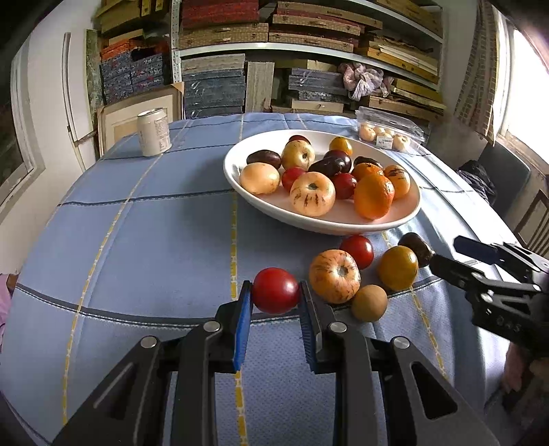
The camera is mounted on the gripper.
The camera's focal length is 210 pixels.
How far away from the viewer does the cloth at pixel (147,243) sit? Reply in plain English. It's roughly 0.19 m from the lens.
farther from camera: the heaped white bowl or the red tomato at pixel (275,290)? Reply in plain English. The heaped white bowl, by depth.
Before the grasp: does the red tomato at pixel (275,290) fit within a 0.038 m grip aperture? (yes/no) Yes
